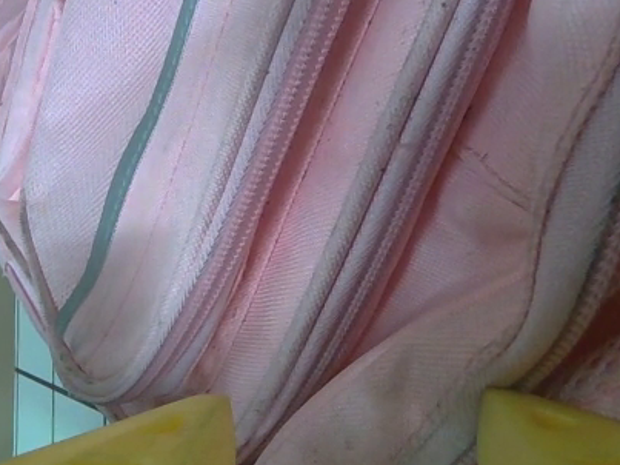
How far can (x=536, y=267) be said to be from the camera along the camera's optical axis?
8.3 centimetres

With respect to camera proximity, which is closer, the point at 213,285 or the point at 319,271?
the point at 319,271

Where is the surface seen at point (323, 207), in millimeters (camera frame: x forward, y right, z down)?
(124, 3, -5)

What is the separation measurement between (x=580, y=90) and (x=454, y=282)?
0.125 ft

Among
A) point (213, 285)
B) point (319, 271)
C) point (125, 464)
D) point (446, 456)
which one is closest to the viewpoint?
point (125, 464)

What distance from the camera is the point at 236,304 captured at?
0.483 ft

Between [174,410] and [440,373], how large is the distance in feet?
0.129

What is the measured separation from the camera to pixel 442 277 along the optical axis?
0.106 metres

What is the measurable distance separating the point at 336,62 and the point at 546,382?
0.072 meters

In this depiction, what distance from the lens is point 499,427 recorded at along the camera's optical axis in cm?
8.2

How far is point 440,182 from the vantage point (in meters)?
0.109

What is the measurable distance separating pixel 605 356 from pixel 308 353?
0.199 feet

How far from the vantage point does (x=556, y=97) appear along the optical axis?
3.32 inches

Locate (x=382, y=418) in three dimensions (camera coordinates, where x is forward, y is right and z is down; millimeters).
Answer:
(103, 12, 31)

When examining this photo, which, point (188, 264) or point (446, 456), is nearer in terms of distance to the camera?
point (446, 456)

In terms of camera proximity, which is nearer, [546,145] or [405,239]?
[546,145]

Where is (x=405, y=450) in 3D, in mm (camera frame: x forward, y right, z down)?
(99, 16, 35)

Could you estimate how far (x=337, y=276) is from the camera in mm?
120

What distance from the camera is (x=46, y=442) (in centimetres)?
44.7

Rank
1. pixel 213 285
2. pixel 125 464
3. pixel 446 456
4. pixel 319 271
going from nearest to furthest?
pixel 125 464, pixel 446 456, pixel 319 271, pixel 213 285

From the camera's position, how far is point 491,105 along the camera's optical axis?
10.1cm

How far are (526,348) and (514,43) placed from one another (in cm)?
4.9
